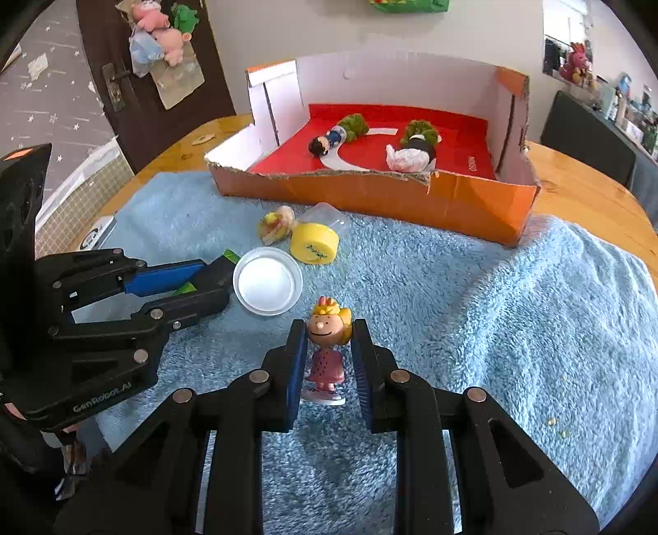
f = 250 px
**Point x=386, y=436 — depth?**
92 millimetres

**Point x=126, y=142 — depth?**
788 millimetres

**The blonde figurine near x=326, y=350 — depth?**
110 millimetres

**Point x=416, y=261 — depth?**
155 millimetres

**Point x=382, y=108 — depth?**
290 millimetres

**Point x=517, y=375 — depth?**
94 millimetres

